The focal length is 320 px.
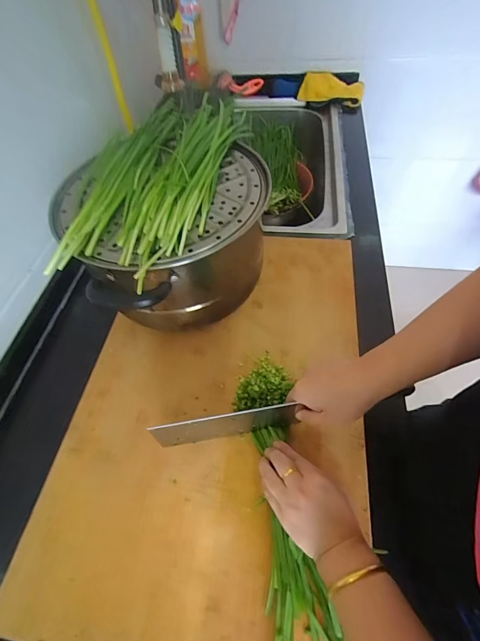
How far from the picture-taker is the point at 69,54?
3.425 ft

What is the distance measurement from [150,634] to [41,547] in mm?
149

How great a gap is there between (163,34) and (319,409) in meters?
0.68

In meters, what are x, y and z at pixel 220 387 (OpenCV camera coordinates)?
(-0.027, 0.094, 0.451)

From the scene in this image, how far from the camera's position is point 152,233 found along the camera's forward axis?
345mm

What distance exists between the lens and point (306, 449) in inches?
15.77

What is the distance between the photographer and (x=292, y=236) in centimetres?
62.5

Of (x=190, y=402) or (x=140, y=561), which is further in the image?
(x=190, y=402)

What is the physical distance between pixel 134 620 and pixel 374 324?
50.3 centimetres

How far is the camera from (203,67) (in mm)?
953

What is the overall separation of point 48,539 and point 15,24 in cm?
146.1

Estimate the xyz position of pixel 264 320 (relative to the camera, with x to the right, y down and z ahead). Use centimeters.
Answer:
(3.9, 0.0, 50.9)

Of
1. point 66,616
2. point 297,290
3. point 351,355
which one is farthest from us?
point 297,290

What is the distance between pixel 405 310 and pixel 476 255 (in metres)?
0.39

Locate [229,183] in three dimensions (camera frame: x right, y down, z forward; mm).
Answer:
(-15, -182, 428)

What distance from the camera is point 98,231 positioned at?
390 millimetres

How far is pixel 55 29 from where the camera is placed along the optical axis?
1024 mm

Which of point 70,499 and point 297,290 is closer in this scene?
point 70,499

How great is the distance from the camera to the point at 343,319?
1.672 feet

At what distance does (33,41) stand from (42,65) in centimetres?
6.2

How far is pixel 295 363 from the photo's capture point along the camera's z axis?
0.46 m

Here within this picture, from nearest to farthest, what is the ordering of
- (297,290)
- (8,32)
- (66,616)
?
1. (66,616)
2. (297,290)
3. (8,32)

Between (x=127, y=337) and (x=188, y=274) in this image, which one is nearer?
(x=188, y=274)
